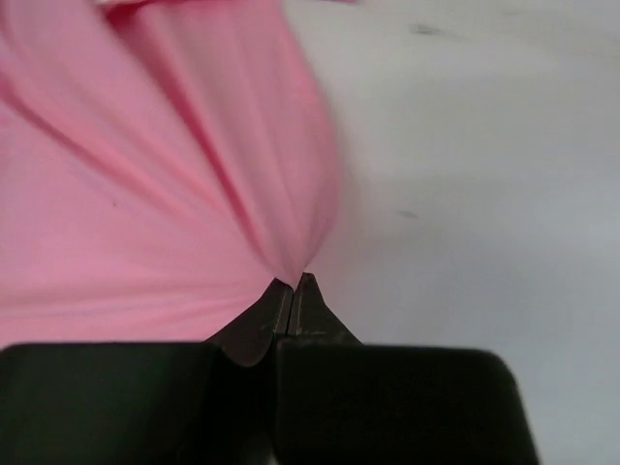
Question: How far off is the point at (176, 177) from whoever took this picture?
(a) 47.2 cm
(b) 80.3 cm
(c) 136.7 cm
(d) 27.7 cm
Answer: d

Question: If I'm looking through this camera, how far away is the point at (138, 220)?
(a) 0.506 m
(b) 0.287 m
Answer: b

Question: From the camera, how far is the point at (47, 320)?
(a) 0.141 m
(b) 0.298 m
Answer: b

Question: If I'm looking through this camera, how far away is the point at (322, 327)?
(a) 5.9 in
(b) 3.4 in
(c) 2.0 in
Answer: b

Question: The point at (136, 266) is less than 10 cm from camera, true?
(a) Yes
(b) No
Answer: b

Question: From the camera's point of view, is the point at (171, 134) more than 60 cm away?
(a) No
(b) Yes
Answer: a

